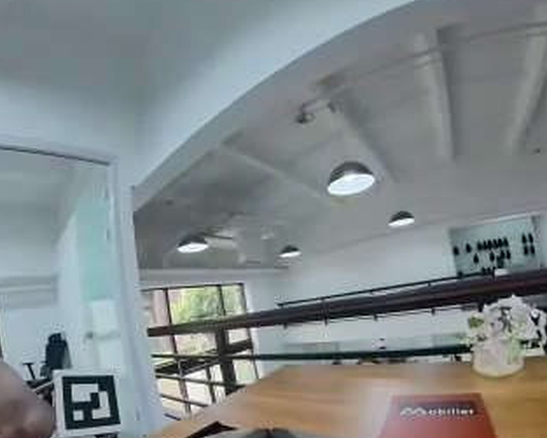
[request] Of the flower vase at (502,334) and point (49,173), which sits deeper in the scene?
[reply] Point (49,173).
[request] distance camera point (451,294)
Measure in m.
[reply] 0.771 m.
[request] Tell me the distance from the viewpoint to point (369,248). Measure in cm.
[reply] 611.1 cm.
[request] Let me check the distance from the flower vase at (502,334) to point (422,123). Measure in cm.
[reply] 459.2 cm.
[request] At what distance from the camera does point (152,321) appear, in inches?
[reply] 212.7 in.
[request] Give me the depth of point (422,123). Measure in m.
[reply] 4.172 m.
